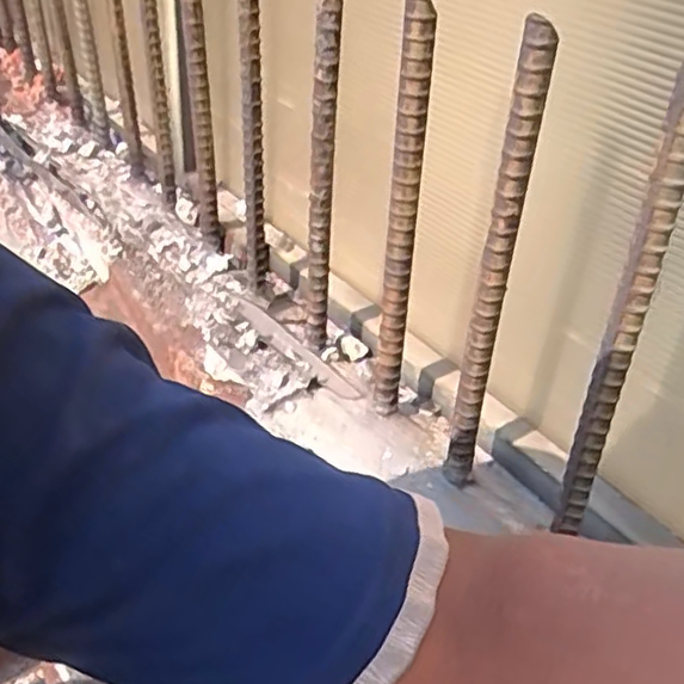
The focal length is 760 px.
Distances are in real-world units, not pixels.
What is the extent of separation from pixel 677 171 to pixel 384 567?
26.2 cm

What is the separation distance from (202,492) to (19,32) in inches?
51.48

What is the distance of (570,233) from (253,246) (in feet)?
0.981

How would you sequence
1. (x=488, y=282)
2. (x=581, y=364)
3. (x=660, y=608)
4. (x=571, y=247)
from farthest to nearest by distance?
(x=571, y=247)
(x=581, y=364)
(x=488, y=282)
(x=660, y=608)

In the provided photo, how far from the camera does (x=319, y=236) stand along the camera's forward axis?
655 mm

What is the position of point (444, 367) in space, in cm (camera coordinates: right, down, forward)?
(9.3, 2.3, 69.4)

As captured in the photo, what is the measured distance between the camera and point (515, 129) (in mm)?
443

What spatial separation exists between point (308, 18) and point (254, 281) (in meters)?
0.263

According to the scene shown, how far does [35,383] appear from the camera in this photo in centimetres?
19.9

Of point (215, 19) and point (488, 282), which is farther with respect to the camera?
point (215, 19)

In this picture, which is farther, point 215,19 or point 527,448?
point 215,19

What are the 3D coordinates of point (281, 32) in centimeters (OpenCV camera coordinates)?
(-6.2, -31.4, 77.8)

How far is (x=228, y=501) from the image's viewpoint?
0.205 meters

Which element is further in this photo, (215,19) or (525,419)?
(215,19)

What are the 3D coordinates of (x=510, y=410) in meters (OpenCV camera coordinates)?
(0.141, 0.057, 0.644)

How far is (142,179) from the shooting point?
994 mm

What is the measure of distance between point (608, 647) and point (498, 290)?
0.318 meters

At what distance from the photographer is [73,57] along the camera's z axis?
1.060 m

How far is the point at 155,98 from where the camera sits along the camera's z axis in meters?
0.847

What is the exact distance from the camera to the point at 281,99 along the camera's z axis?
2.627 feet

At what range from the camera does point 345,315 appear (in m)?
0.760

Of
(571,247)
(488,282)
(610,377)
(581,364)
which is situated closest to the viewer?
(610,377)

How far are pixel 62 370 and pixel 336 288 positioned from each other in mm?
591
